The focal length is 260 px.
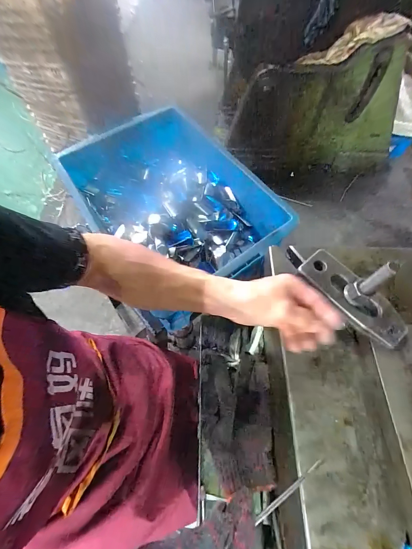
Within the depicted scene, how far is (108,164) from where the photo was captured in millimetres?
673

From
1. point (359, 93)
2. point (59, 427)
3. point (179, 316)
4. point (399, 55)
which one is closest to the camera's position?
point (59, 427)

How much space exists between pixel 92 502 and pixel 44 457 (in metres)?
0.20

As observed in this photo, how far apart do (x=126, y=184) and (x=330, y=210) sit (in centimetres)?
152.4

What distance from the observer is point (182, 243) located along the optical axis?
1.941 ft

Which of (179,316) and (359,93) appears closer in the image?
(179,316)

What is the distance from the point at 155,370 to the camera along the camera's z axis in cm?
57.4

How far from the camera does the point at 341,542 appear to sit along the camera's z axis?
0.28 metres

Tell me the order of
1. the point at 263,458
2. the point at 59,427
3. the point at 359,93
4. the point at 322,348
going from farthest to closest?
the point at 359,93 > the point at 263,458 > the point at 322,348 > the point at 59,427

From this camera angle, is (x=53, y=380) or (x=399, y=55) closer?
(x=53, y=380)

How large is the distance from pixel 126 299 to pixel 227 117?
212.3 centimetres

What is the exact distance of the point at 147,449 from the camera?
47.2 centimetres

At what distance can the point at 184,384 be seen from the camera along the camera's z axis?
634 millimetres

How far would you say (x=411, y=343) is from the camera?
350 mm

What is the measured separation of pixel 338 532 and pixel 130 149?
2.660 ft

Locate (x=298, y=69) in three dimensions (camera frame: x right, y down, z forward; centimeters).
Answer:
(46.1, -102.4, 128.7)

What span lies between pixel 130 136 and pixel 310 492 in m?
0.80

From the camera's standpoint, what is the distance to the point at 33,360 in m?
0.30

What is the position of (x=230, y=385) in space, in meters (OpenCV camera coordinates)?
(0.045, 0.202, 0.472)

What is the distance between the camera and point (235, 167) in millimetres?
615

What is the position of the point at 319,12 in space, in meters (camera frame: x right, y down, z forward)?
(0.443, -1.025, 1.009)

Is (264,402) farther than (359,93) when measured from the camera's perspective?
No

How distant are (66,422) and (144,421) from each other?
199 millimetres
